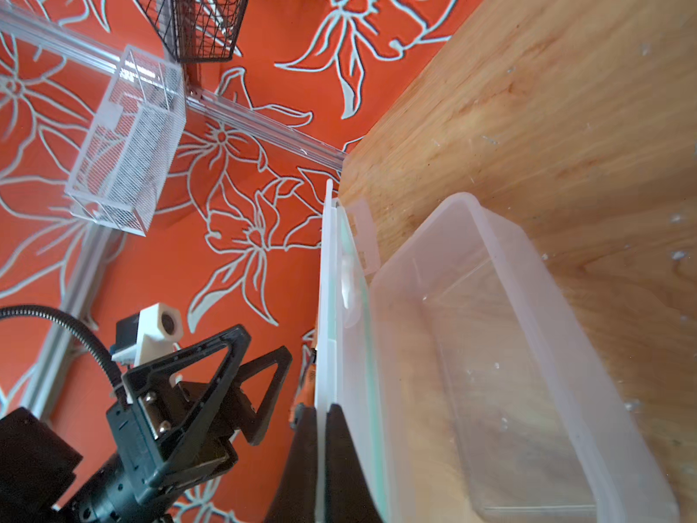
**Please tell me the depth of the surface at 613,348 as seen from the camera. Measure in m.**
0.178 m

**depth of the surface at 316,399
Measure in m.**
0.093 m

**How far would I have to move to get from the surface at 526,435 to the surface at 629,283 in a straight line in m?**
0.105 m

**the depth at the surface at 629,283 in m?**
0.179 m

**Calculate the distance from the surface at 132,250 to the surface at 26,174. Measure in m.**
0.206 m

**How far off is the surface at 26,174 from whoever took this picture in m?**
0.458 m

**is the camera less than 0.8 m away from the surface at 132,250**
yes

